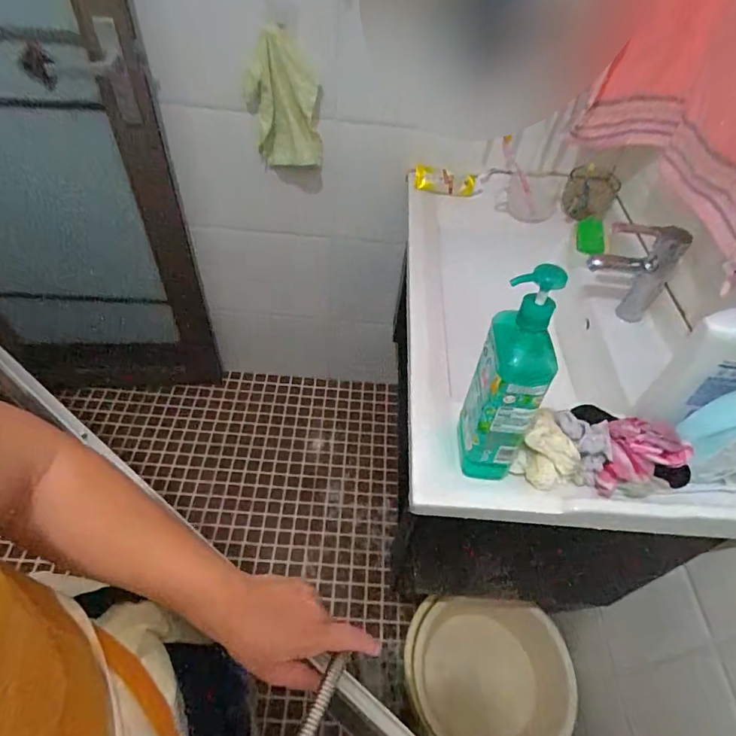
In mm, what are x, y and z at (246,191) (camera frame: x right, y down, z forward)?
(-321, -466, 1258)

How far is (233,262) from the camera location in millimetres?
1480

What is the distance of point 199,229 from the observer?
1.424m

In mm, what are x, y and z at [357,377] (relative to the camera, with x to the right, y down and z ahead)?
(-37, 34, 1734)

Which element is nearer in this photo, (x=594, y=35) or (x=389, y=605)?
(x=594, y=35)

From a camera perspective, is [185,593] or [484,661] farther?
[484,661]

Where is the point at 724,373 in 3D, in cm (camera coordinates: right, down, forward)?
(44.0, 0.7, 58.8)

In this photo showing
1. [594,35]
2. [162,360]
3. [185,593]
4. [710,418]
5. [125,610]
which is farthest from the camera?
[162,360]

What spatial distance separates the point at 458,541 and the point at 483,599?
159 millimetres

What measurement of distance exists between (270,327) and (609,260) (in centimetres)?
113.7

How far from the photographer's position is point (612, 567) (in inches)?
45.11

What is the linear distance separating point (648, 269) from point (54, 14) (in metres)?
1.158

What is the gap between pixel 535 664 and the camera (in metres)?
1.090

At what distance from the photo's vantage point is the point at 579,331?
91.5cm

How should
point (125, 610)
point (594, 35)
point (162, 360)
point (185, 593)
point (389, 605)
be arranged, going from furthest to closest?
point (162, 360) → point (389, 605) → point (594, 35) → point (125, 610) → point (185, 593)

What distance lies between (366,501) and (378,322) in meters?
0.597

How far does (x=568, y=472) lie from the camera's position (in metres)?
0.611

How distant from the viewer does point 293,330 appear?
65.80 inches

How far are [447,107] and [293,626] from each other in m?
0.926

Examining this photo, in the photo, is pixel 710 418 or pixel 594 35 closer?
pixel 710 418

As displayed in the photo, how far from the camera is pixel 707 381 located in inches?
23.72

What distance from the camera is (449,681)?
3.714ft

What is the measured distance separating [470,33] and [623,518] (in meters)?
0.680
